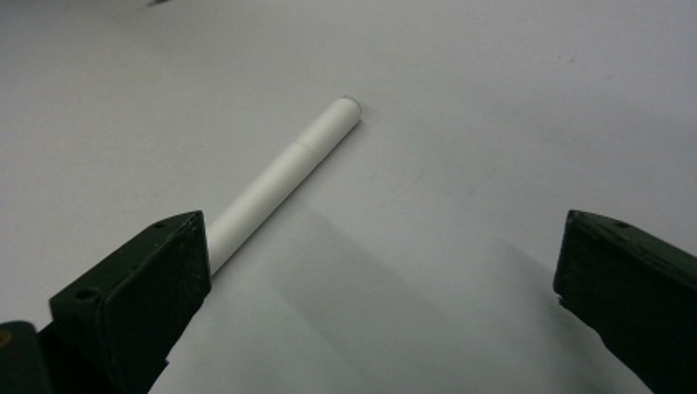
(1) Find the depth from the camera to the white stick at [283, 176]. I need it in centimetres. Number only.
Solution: 13
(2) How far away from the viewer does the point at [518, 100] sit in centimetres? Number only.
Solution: 14
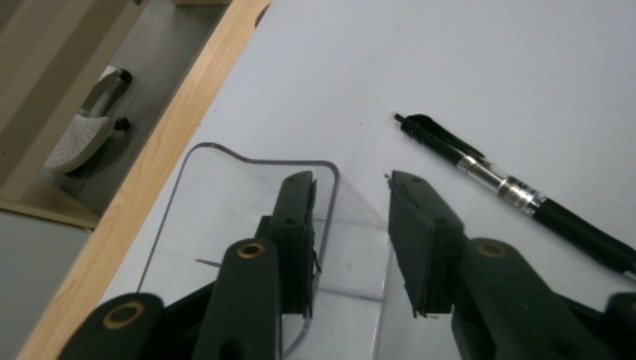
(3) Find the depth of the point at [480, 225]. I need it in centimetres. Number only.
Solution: 17
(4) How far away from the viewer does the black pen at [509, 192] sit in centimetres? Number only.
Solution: 16
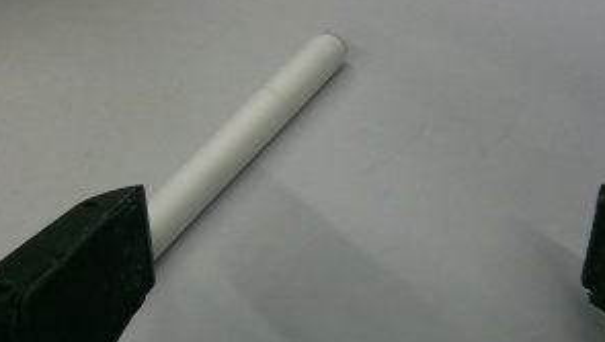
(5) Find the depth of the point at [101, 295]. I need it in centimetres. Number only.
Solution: 7
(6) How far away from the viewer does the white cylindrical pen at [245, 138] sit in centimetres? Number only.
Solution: 14
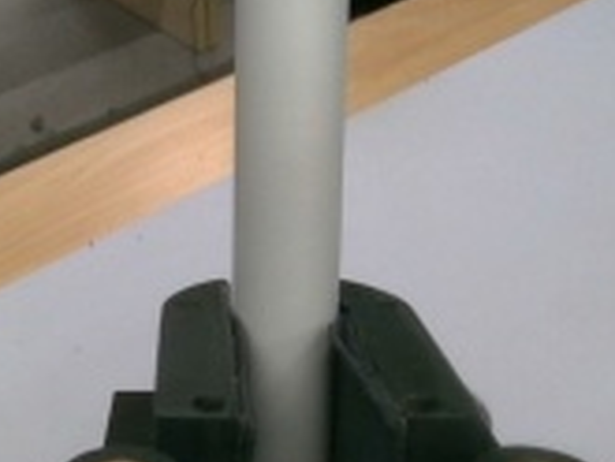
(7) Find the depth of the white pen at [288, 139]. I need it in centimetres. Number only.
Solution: 9
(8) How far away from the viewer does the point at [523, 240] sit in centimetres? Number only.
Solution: 34
